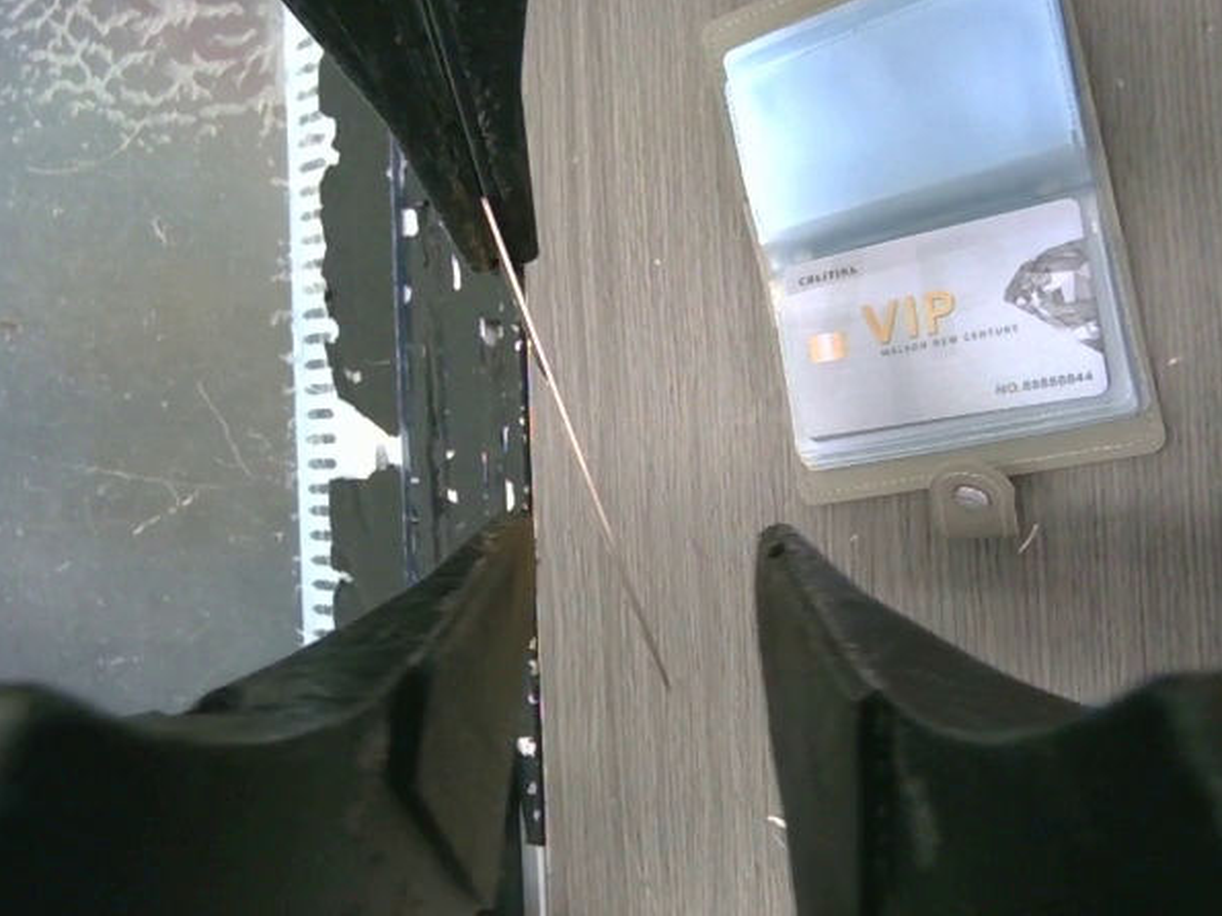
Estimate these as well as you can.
- Give me a length estimate for the white credit card at (939, 325).
A: 6.6 inches
B: 3.5 inches
- B
- is the white credit card at (939, 325) thinner than 4 inches across
A: Yes
B: No
- A
